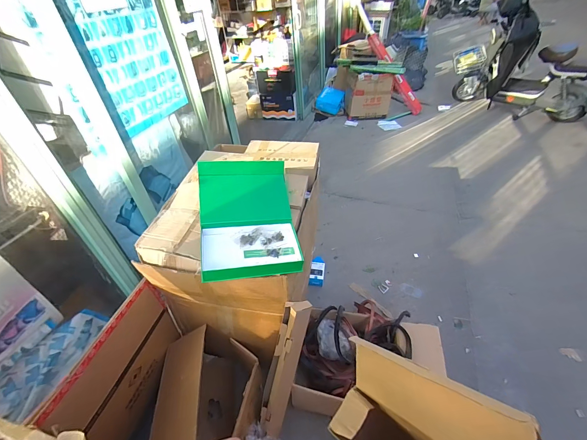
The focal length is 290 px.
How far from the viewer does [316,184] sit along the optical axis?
1.233 meters

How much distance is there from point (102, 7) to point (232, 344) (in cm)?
138.4

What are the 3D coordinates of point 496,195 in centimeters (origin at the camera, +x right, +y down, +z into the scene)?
(159.5, -19.4, 225.9)

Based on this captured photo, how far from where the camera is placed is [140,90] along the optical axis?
1.294 meters

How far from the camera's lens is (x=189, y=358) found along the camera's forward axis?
1.039 m

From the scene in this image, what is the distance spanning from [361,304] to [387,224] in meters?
0.801

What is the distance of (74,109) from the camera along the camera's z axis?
103.4 cm

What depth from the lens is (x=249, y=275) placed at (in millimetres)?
839

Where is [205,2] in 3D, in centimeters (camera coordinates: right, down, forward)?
(-45.8, -113.8, 149.9)

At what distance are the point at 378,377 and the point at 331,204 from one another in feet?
5.538

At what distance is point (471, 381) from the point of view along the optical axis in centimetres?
130.4

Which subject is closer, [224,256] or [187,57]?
[224,256]

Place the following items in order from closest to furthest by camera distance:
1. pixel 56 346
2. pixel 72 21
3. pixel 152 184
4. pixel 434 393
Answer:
pixel 434 393
pixel 72 21
pixel 56 346
pixel 152 184

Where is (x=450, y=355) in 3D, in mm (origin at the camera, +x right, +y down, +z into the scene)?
(762, 658, 1400)

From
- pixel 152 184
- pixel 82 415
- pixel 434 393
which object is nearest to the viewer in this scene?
pixel 434 393

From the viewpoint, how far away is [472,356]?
134.7 cm

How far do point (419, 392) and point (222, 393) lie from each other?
38.83 inches

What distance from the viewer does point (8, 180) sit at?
3.268ft

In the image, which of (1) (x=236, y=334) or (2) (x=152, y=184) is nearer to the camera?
(1) (x=236, y=334)

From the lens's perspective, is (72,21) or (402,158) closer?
(72,21)

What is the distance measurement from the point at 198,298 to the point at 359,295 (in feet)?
2.992

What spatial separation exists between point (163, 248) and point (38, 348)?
70.4 centimetres

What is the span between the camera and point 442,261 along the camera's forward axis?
68.78 inches
